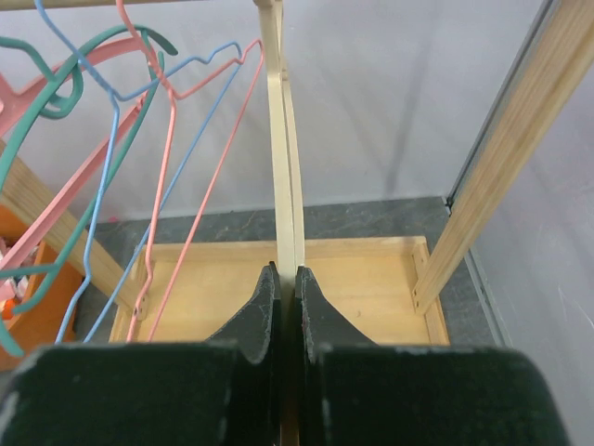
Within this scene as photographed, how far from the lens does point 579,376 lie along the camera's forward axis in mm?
506

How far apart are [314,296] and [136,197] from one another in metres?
0.765

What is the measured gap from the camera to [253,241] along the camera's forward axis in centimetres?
71.6

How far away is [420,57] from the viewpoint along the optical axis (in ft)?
1.809

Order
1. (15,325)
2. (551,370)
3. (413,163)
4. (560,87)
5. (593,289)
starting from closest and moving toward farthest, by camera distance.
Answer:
(560,87) < (593,289) < (15,325) < (551,370) < (413,163)

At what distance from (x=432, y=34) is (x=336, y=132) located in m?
0.217

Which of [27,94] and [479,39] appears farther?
[479,39]

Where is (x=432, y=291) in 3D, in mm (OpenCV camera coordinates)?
(222, 110, 588)

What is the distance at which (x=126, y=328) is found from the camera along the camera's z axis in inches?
25.38

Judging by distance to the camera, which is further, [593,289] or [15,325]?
[15,325]

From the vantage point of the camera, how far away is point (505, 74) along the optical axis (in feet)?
1.909

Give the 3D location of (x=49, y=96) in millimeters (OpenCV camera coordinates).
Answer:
(-193, -100, 281)

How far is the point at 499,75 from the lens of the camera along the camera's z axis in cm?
58.3

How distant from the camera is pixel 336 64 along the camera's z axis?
1.818ft

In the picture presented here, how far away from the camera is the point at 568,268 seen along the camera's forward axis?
20.26 inches

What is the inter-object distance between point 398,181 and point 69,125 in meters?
0.642

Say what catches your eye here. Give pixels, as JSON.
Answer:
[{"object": "pale wooden hanger", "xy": [286, 186]}]

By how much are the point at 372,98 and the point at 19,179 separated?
1.671ft
